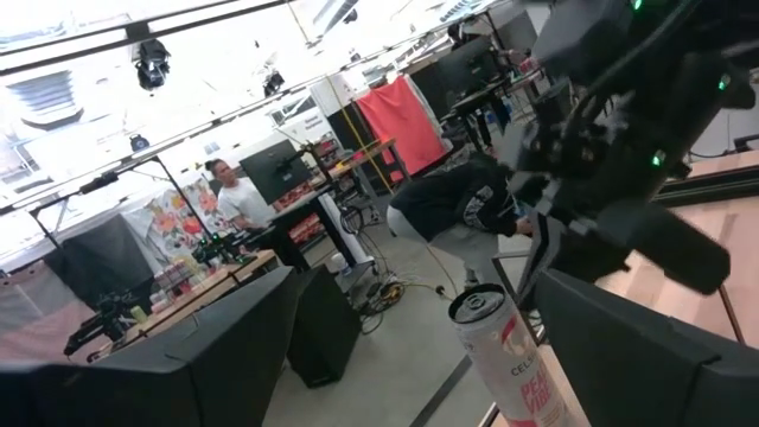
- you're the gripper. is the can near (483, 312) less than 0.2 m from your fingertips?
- No
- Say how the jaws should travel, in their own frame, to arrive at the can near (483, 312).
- Right 0.075 m, down 0.133 m and forward 0.184 m
